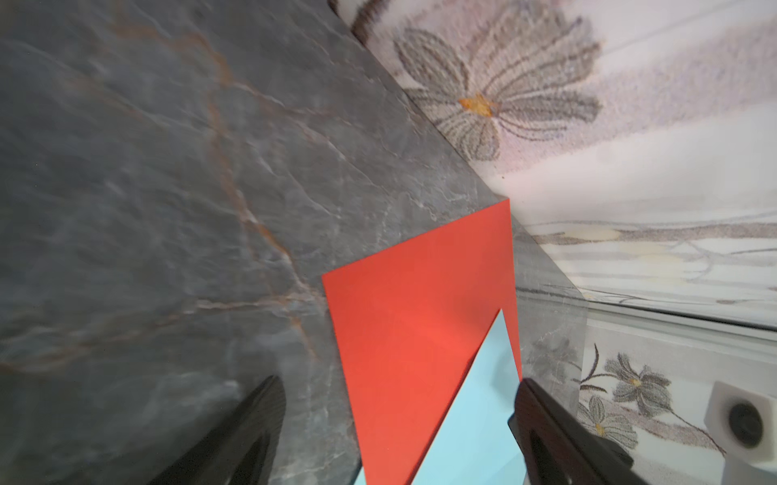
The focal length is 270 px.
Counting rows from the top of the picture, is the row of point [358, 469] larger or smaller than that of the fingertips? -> larger
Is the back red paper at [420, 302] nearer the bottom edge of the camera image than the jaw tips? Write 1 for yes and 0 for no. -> 0
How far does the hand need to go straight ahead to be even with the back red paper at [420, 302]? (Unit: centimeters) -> 5.7
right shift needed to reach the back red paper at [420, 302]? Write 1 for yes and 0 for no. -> 1
